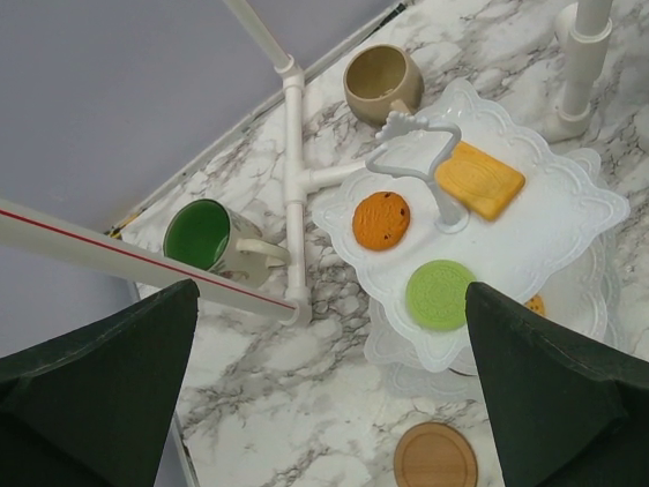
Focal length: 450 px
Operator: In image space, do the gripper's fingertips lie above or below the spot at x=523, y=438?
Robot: Above.
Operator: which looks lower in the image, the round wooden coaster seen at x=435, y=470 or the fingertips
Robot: The round wooden coaster seen at x=435, y=470.
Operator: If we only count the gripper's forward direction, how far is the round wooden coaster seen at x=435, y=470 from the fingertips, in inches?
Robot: 1.3 in.
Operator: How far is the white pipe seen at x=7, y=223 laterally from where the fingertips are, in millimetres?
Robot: Left by 178 mm.
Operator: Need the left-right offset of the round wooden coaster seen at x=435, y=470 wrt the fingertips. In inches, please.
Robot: Right by 3.8 in.
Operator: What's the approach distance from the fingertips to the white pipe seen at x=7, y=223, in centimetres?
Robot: 7.8 cm.
